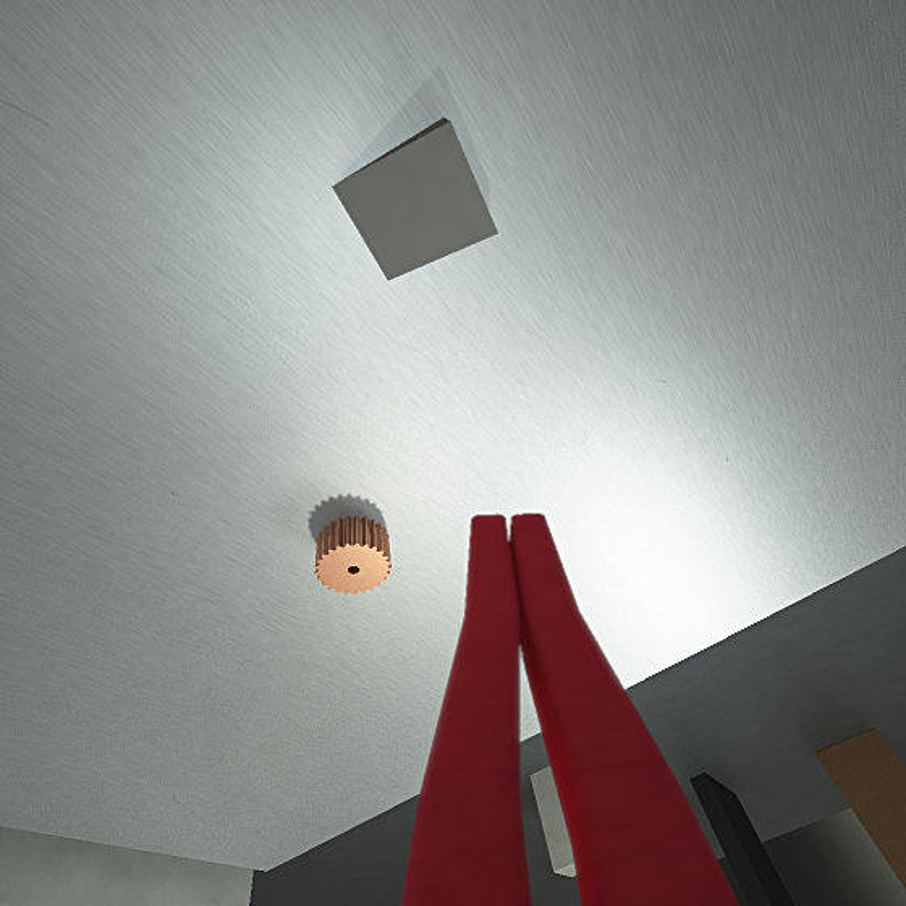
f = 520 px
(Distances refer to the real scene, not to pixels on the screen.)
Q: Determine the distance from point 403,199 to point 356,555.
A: around 19.0 centimetres
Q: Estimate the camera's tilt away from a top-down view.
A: around 38°
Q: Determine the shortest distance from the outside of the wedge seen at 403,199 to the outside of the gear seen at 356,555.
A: around 14.3 centimetres
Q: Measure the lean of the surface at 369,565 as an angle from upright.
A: around 90°
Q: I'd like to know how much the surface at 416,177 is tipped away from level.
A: around 19°
